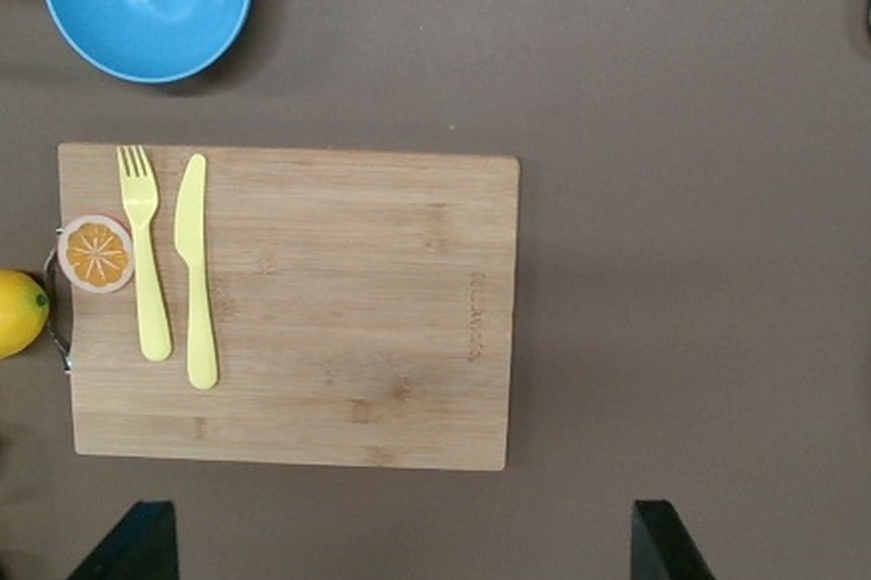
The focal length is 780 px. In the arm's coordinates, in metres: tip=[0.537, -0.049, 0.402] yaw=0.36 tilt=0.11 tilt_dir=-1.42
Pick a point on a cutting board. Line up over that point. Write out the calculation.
Cutting board: pixel (361, 266)
Where the gripper would land: (453, 204)
Gap right in the picture ≈ -0.067 m
Gap up in the picture ≈ -0.043 m
Picture right, in the arm's axes = (cos(yaw), sin(yaw)) = (cos(0.36), sin(0.36)) = (0.936, 0.352)
Picture up, in the arm's axes = (-sin(yaw), cos(yaw)) = (-0.352, 0.936)
Move = gap right × picture right + gap up × picture up = -0.067 × (0.936, 0.352) + (-0.043) × (-0.352, 0.936) = (-0.048, -0.064) m
Target = tip + move = (0.537, -0.049) + (-0.048, -0.064) = (0.489, -0.113) m
Distance to move = √((-0.048)² + (-0.064)²) = 0.080 m
Lined up before the move (within 0.02 m)? 0.080 ≥ 0.02, so no
